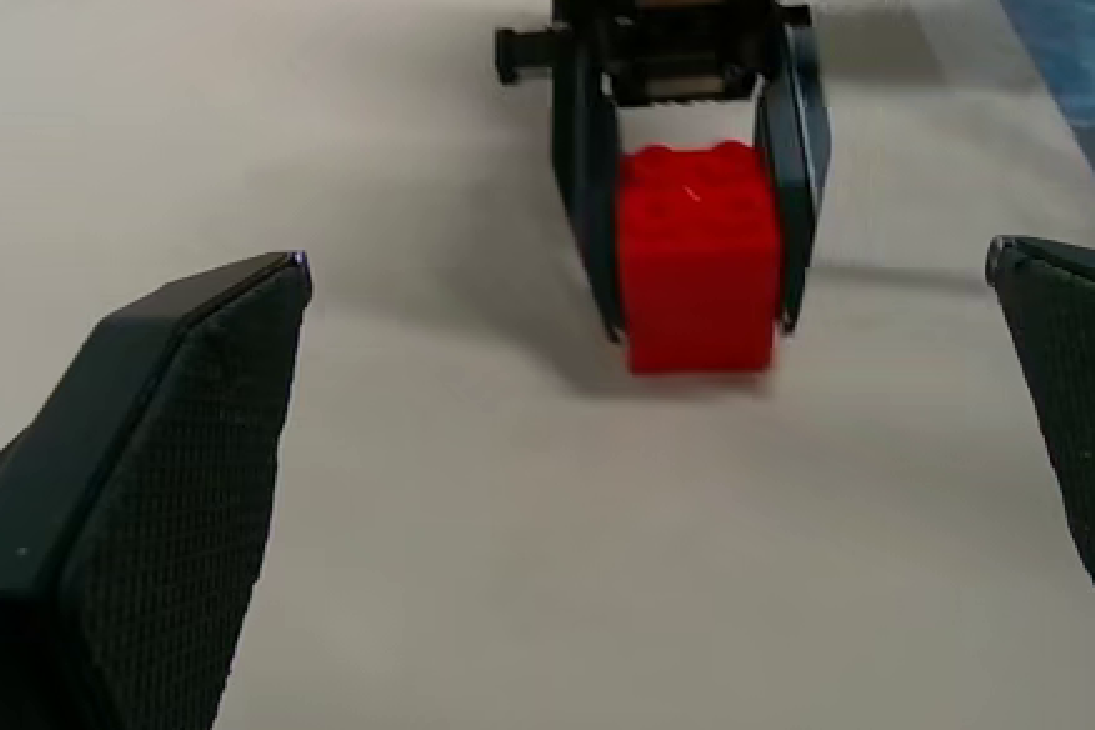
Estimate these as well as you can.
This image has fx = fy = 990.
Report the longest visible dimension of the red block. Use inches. 1.8 inches
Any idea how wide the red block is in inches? 1.2 inches
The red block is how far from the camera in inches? 7.7 inches
